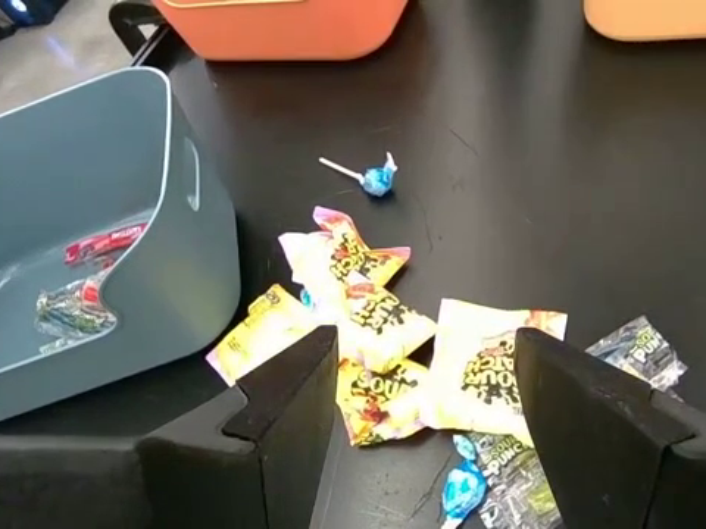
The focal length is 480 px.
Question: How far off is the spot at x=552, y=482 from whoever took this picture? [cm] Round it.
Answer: Roughly 9 cm.

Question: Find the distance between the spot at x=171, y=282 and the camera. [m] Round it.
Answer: Roughly 0.28 m.

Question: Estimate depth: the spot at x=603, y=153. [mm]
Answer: Roughly 335 mm.

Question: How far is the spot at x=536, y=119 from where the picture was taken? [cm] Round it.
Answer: Roughly 37 cm.

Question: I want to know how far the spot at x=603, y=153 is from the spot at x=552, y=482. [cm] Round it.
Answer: Roughly 31 cm.

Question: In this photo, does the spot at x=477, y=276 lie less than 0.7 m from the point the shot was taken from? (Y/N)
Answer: Y.

